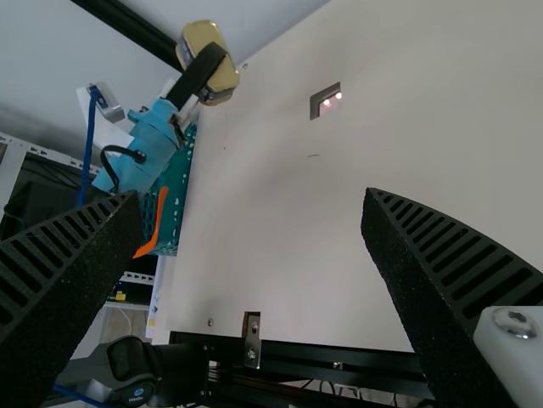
Operator: Which of the point at [455, 127] and the point at [220, 322] is at the front, depth-wise?
Robot: the point at [455, 127]
Operator: Check which of the point at [262, 207] and the point at [460, 157] is farther from the camera.
Robot: the point at [262, 207]
Operator: The point at [159, 125] closer than 0.55 metres to the lens? Write 1 for yes and 0 for no.
Robot: 1
Operator: Taking depth into account, what's the distance between the point at [262, 207] and the point at [455, 127]?
Robot: 0.322 metres
Operator: closer one? the point at [327, 97] / the point at [455, 48]
Robot: the point at [455, 48]
